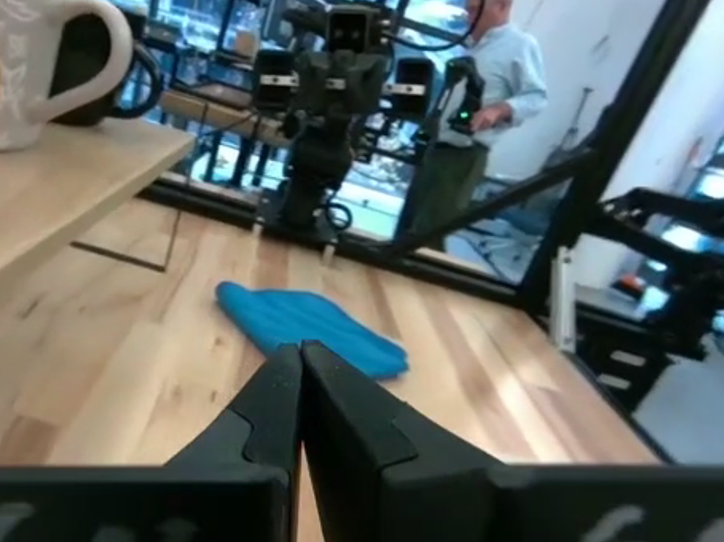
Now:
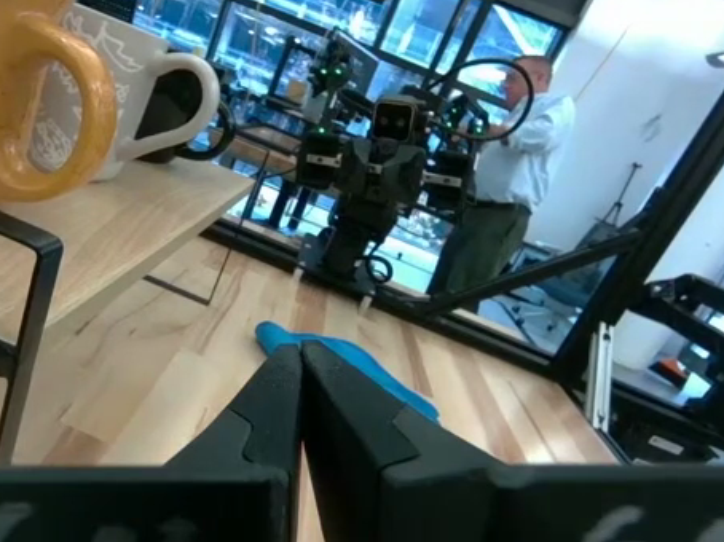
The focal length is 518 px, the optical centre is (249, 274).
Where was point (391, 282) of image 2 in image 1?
[352, 229]
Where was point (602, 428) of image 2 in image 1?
[568, 349]
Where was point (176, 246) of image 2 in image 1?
[102, 212]
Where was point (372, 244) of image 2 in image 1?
[329, 191]
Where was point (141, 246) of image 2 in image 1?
[56, 216]
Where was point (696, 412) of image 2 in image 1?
[655, 323]
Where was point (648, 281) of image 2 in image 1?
[601, 200]
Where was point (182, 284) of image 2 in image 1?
[136, 253]
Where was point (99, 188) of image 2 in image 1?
[13, 157]
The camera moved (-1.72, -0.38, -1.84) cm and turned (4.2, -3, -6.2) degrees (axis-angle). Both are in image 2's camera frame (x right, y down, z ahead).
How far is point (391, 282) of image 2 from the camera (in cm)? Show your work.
Match in image 1: (352, 229)
Lens distortion: small
With the camera's turn undone = (352, 229) rotated by (-4.2, 3, 6.2) degrees = (382, 280)
Disparity in x = 382 − 391 = -9 px, too small to triangulate
Depth by eye ≈ 82.9 cm
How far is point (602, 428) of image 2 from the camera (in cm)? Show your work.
Match in image 1: (568, 349)
Lens distortion: small
With the camera's turn undone = (568, 349) rotated by (-4.2, 3, 6.2) degrees = (600, 429)
Disparity in x = 600 − 602 = -2 px, too small to triangulate
Depth by eye ≈ 65.5 cm
